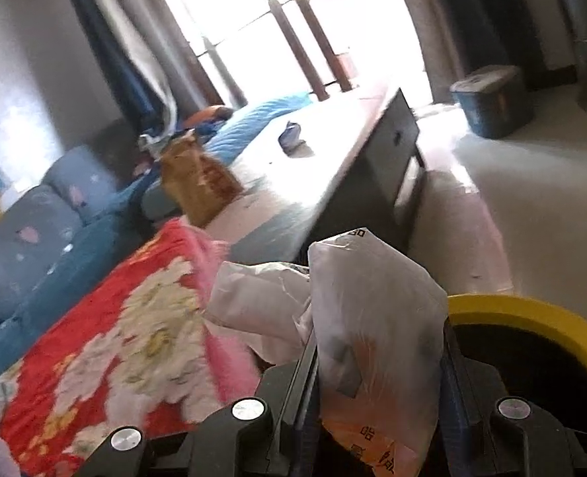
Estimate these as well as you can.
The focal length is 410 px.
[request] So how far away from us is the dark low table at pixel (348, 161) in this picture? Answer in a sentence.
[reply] The depth of the dark low table at pixel (348, 161) is 102 centimeters.
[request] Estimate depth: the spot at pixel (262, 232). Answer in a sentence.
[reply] The spot at pixel (262, 232) is at a depth of 90 centimeters.
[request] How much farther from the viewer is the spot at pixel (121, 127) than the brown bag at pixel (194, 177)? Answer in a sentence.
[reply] The camera's distance to the spot at pixel (121, 127) is greater than its distance to the brown bag at pixel (194, 177) by 189 centimeters.
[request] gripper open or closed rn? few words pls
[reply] Closed on a crumpled white item
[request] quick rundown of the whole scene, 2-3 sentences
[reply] The view is tilted and shows a room with blue seating and a red and white floral cover on the left, next to a low table with a pale, shiny top and dark side. A crumpled whitish item is held by the gripper in the foreground, in front of a dark round thing with a yellow rim. Bright windows with curtains are at the top, and a blue container sits on the floor at the upper right.
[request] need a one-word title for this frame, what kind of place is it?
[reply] Room
